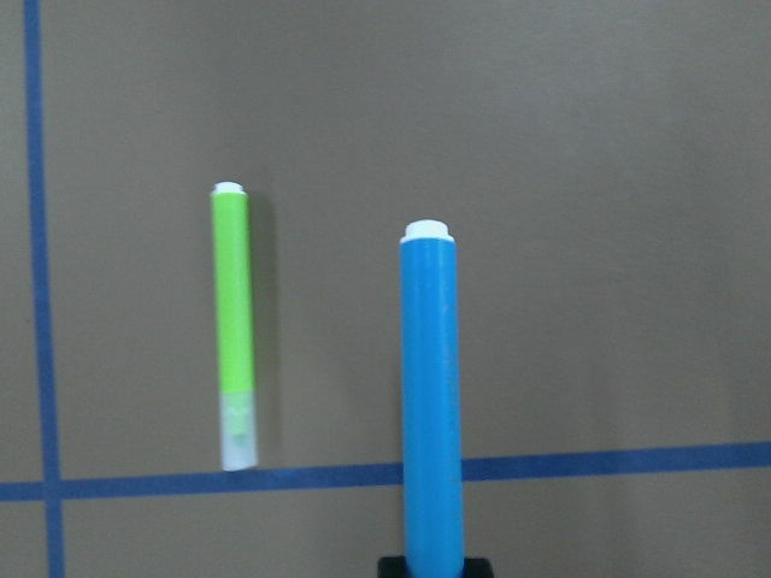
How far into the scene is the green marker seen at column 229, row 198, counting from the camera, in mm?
roughly 249 mm

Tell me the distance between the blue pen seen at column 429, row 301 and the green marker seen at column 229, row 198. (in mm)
roughly 143 mm

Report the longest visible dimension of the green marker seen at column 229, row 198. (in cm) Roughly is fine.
roughly 13 cm

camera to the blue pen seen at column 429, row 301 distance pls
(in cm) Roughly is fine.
roughly 14 cm

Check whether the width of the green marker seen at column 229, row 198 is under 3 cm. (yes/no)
yes

